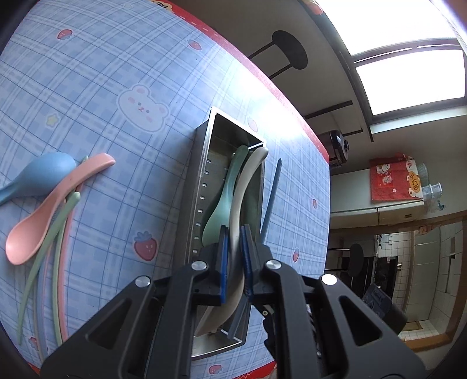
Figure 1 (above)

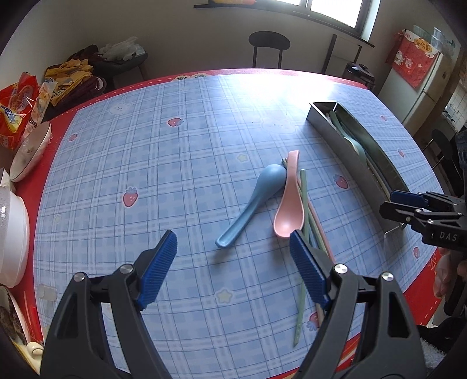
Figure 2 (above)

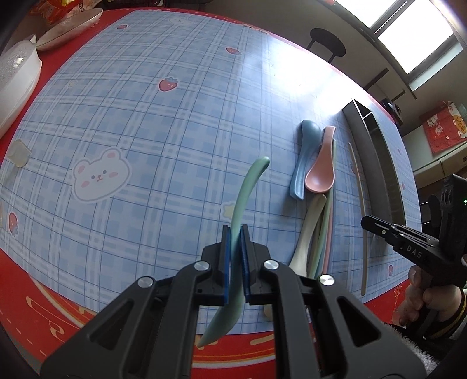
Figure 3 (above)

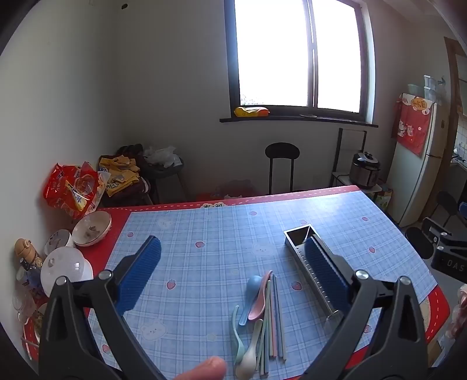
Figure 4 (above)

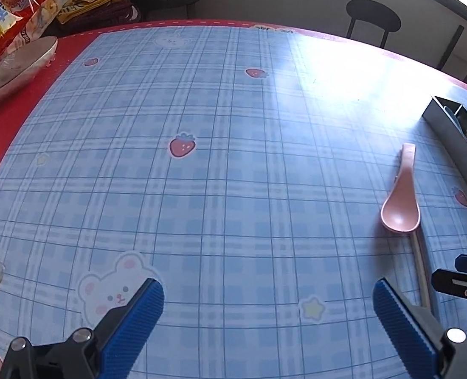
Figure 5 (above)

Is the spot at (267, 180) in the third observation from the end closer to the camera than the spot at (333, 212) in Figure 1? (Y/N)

Y

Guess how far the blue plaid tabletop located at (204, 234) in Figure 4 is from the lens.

Approx. 573 millimeters

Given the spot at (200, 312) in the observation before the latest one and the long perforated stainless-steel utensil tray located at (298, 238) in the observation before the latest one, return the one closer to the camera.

The spot at (200, 312) in the observation before the latest one

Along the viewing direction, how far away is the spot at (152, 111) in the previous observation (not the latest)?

Approx. 1154 millimeters

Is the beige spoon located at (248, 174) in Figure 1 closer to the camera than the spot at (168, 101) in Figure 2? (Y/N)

Y

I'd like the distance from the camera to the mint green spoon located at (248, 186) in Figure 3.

Approx. 133 millimeters

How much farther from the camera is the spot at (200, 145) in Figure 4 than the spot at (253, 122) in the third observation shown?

1107 millimeters

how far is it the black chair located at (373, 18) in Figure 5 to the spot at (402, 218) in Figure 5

Approx. 1084 millimeters

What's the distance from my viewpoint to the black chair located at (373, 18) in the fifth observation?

Approx. 819 millimeters

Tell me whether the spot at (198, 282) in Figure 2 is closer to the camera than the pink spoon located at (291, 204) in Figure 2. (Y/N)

Y

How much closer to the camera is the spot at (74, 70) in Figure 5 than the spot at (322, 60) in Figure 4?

820 millimeters

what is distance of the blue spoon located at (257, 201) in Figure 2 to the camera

Approx. 224 millimeters

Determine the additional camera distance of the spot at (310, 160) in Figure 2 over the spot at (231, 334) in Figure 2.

Approx. 129 millimeters

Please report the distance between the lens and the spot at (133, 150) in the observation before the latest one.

Approx. 1080 millimeters

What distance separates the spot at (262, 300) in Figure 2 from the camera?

Approx. 171 millimeters

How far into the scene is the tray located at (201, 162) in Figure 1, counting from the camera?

Approx. 173 millimeters

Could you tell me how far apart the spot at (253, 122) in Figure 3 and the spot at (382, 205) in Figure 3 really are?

Approx. 255 millimeters

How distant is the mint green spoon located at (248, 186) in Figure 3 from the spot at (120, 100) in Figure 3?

Approx. 188 millimeters

